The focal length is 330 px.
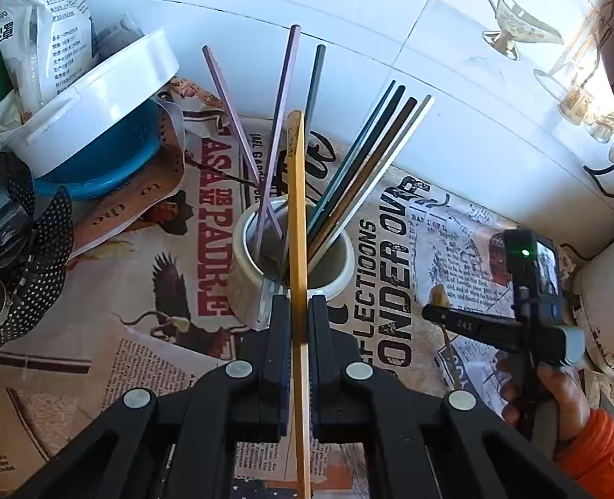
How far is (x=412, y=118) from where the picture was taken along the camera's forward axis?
0.747 ft

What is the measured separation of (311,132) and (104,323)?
294 millimetres

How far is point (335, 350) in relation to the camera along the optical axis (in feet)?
0.29

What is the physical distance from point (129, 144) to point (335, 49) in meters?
0.24

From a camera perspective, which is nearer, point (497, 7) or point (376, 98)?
point (497, 7)

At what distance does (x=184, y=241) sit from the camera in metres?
0.31

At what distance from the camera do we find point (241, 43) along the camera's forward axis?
30.4 centimetres

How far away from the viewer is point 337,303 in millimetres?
335

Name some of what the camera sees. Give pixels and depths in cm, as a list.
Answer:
- white cup [247,294]: 24.2 cm
- yellow chopstick [298,210]: 11.9 cm
- newspaper [172,284]: 28.6 cm

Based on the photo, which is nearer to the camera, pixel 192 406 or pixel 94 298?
pixel 192 406

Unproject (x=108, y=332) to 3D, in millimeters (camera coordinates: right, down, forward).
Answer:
(-168, 74, 240)

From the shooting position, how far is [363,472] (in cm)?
24.5

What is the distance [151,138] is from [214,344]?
0.21 metres

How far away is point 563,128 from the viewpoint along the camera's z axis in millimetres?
319

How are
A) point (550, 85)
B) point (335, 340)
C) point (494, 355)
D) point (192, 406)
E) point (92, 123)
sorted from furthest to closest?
point (494, 355) > point (550, 85) > point (92, 123) > point (335, 340) > point (192, 406)

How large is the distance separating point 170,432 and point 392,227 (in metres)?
0.39

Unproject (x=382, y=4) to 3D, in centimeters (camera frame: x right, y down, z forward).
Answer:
(7.6, -23.9, 25.4)

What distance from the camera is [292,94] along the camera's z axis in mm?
351
